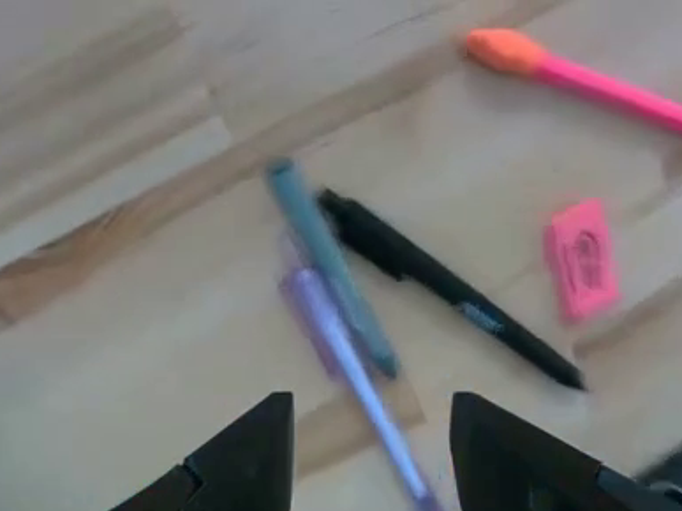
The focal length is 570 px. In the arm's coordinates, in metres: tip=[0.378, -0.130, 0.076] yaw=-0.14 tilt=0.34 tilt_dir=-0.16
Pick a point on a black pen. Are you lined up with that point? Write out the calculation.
Black pen: at (367, 235)
Going straight down, the gripper lands at: (272, 293)
Offset right in the image ≈ 0.032 m
Offset up in the image ≈ 0.019 m
Image right, in the arm's axes = (cos(yaw), sin(yaw)) = (cos(-0.14), sin(-0.14)) = (0.990, -0.140)
Image up, in the arm's axes = (-sin(yaw), cos(yaw)) = (0.140, 0.990)
Move = offset right × image right + offset up × image up = 0.032 × (0.990, -0.140) + 0.019 × (0.140, 0.990) = (0.034, 0.014) m
New position = tip + move = (0.378, -0.130) + (0.034, 0.014) = (0.412, -0.116) m
Length of the move = √(0.034² + 0.014²) = 0.037 m
Lined up (within 0.02 m)? 0.037 ≥ 0.02, so no
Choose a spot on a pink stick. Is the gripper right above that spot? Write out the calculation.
Pink stick: at (563, 73)
Going straight down, the gripper lands at: (272, 293)
Offset right in the image ≈ 0.098 m
Offset up in the image ≈ 0.068 m
Image right, in the arm's axes = (cos(yaw), sin(yaw)) = (cos(-0.14), sin(-0.14)) = (0.990, -0.140)
Image up, in the arm's axes = (-sin(yaw), cos(yaw)) = (0.140, 0.990)
Move = offset right × image right + offset up × image up = 0.098 × (0.990, -0.140) + 0.068 × (0.140, 0.990) = (0.107, 0.054) m
New position = tip + move = (0.378, -0.130) + (0.107, 0.054) = (0.485, -0.076) m
Length of the move = √(0.107² + 0.054²) = 0.120 m
Lined up (within 0.02 m)? 0.120 ≥ 0.02, so no
